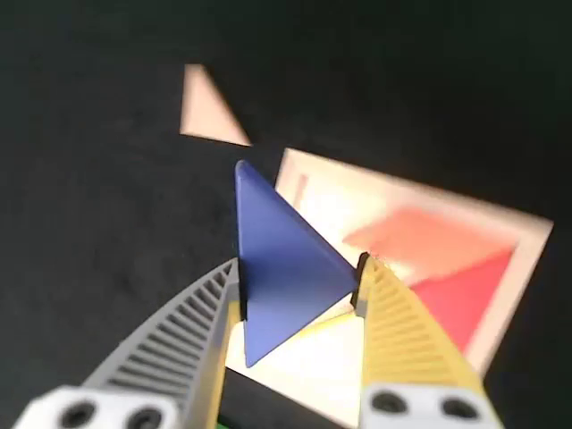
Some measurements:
the pale triangle near <206, 110> observed depth - 20.2 cm
the dark blue triangle near <281, 255> vs the spot at pixel <454, 100> closest - the dark blue triangle near <281, 255>
range to the spot at pixel <56, 257> - 24.2 cm
depth to the spot at pixel <37, 352> - 25.7 cm
measured distance the pale triangle near <206, 110> to the dark blue triangle near <281, 255> - 10.9 cm
